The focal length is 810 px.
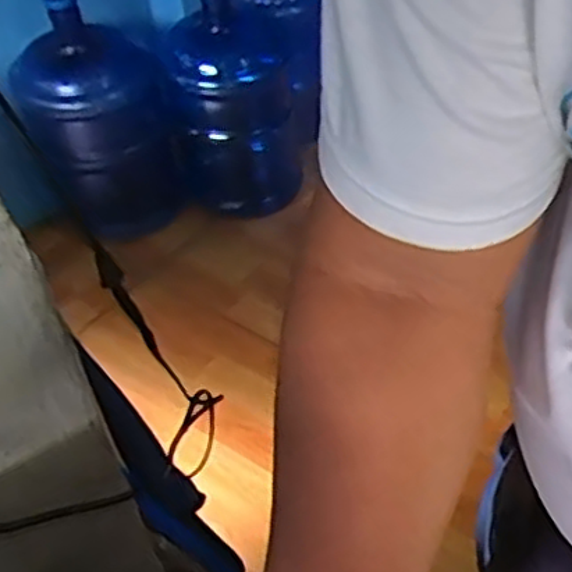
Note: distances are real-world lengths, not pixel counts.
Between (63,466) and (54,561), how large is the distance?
75mm

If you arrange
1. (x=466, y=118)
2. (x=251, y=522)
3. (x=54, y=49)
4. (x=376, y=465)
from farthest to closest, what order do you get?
(x=54, y=49)
(x=251, y=522)
(x=376, y=465)
(x=466, y=118)

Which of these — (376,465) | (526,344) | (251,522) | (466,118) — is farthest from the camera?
(251,522)

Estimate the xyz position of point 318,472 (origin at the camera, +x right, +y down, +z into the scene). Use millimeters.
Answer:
(14, 77, 330)

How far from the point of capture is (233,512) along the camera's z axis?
55.98 inches

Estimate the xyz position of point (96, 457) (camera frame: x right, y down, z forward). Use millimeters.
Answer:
(-115, 107, 519)

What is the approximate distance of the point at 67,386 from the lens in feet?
1.55

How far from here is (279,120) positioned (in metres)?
1.86

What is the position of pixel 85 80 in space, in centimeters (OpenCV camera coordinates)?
(-37.9, -39.6, 167.1)

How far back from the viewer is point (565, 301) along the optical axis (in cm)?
33.5

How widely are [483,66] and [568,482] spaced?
0.20 metres

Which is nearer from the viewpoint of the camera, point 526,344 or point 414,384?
point 414,384

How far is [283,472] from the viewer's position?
0.35 metres

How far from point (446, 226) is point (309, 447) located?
110mm

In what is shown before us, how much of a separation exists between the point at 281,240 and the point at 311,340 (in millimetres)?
1557

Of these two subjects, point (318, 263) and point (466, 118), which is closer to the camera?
point (466, 118)

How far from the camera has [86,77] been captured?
65.74 inches

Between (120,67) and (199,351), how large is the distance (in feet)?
1.92

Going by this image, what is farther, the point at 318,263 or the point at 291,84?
the point at 291,84

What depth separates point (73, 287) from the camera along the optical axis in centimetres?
191.0

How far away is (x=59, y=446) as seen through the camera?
48.7cm

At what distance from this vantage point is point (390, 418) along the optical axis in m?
0.33

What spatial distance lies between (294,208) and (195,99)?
1.178 ft
